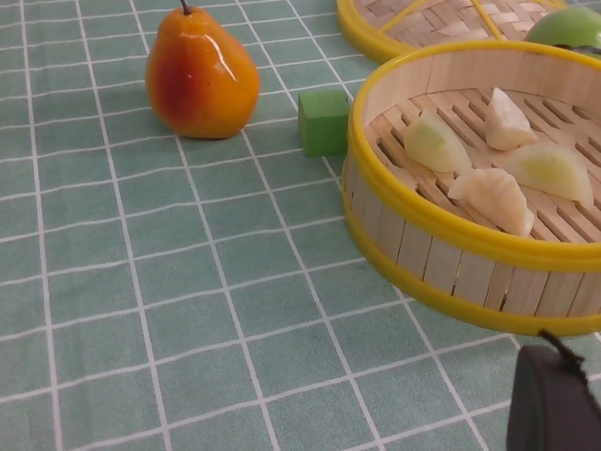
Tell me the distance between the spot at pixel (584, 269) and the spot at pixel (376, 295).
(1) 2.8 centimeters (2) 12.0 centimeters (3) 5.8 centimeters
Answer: (2)
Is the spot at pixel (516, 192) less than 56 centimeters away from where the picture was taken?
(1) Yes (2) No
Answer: (1)
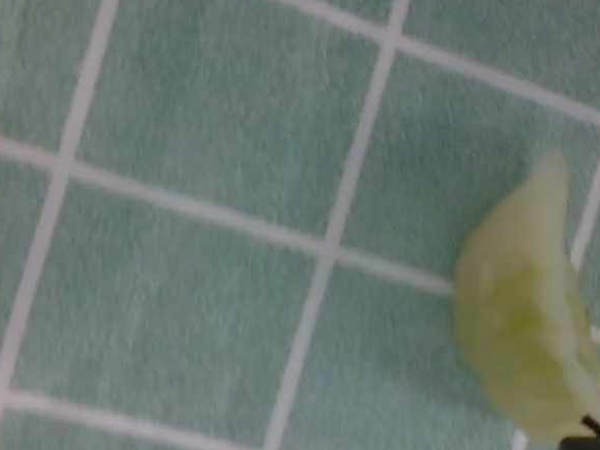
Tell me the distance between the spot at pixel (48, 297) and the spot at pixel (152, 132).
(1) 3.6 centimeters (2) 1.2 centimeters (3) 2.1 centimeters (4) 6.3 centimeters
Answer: (1)
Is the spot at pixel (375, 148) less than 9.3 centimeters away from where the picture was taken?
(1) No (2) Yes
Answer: (1)
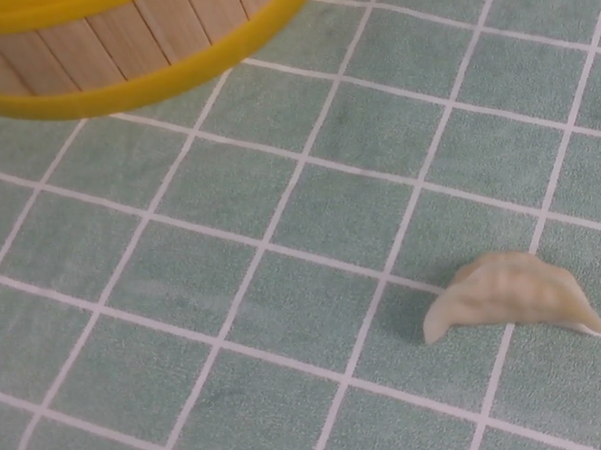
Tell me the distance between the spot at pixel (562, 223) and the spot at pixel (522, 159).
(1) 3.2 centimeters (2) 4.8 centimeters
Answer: (1)
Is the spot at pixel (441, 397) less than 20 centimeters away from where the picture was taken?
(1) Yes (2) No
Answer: (2)
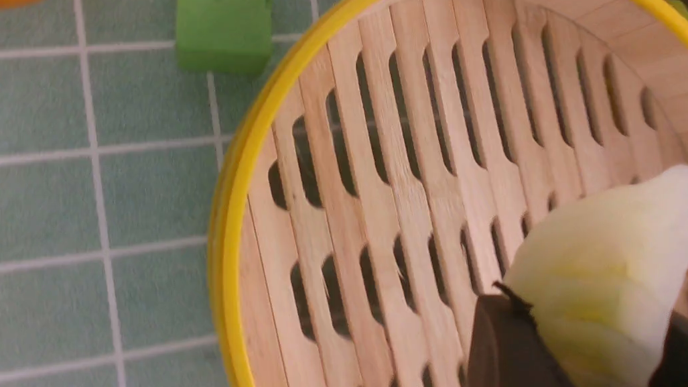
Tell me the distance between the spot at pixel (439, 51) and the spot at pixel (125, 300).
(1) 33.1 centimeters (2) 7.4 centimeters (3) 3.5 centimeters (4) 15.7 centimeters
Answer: (4)
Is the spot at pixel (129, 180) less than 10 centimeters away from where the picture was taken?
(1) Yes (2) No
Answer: (2)
